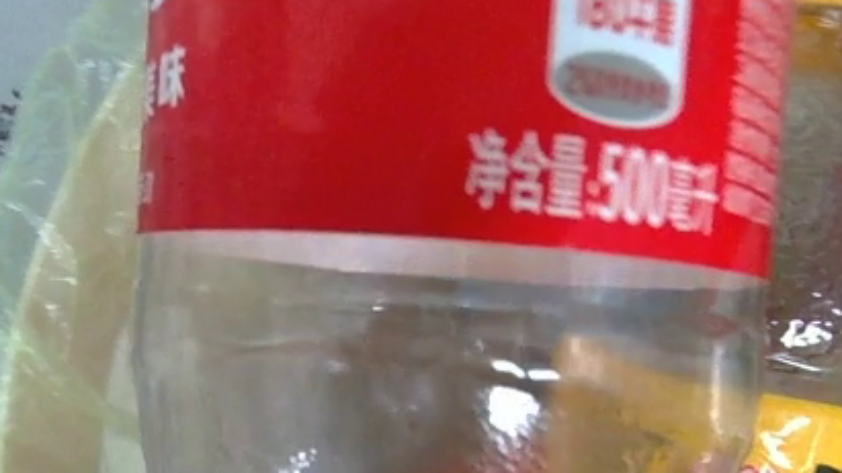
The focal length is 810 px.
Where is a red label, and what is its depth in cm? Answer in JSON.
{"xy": [527, 50], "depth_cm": 5.5}
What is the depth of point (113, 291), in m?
0.175
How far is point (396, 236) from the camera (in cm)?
5.8
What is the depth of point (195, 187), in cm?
6.3
